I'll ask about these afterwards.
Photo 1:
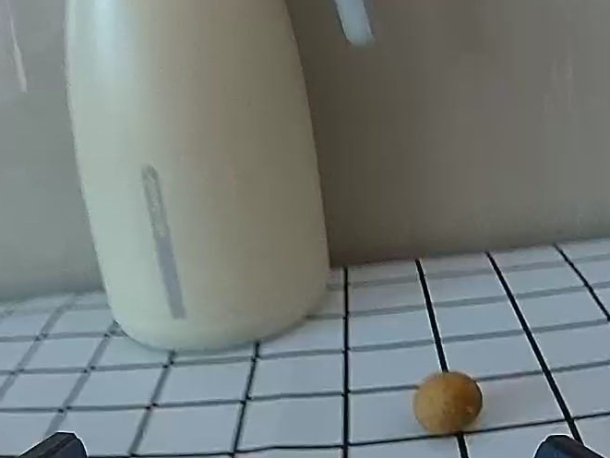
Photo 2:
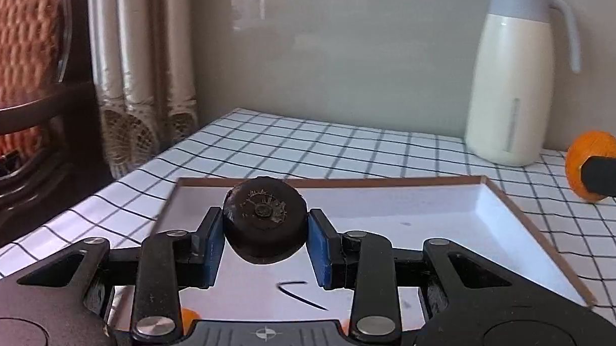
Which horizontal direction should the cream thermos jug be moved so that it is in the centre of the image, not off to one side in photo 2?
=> left
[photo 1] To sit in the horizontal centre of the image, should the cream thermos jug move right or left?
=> right
